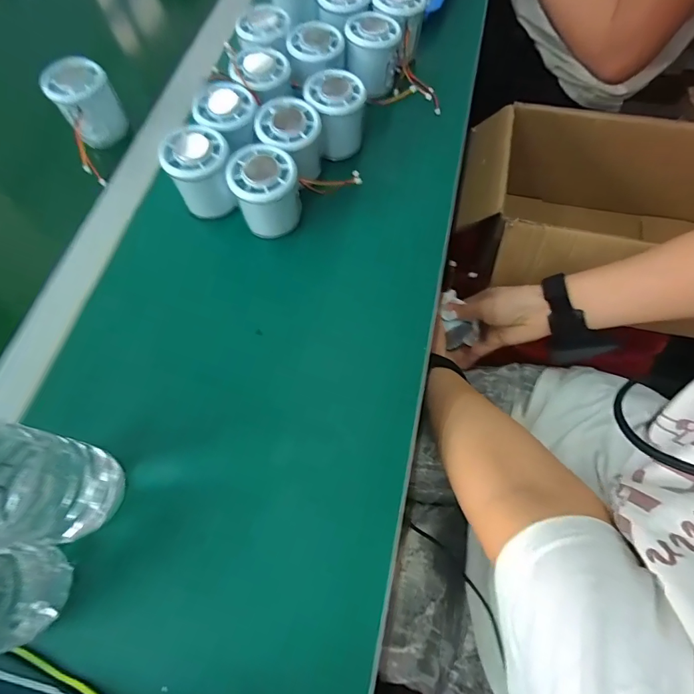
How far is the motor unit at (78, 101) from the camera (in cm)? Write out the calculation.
Edges: (54, 61), (120, 140)
Physical size ≈ 10.6 cm
Apparent size = √((120 − 54)² + (140 − 61)²) = 103 px
Focal length ≈ 400 px
Depth = focal length × physical size / apparent size = 400 × 10.6 / 103 = 41.2 cm
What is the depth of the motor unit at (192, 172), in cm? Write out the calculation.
Edges: (198, 125), (198, 218)
Physical size ≈ 8.5 cm
Apparent size = 218 − 125 = 93 px
Depth = focal length × physical size / apparent size = 400 × 8.5 / 93 = 36.6 cm
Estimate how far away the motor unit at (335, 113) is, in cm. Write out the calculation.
Edges: (334, 69), (334, 161)
Physical size ≈ 9.1 cm
Apparent size = 161 − 69 = 92 px
Depth = focal length × physical size / apparent size = 400 × 9.1 / 92 = 39.6 cm
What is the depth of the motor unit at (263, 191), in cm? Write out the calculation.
Edges: (263, 144), (263, 238)
Physical size ≈ 8.3 cm
Apparent size = 238 − 144 = 94 px
Depth = focal length × physical size / apparent size = 400 × 8.3 / 94 = 35.3 cm
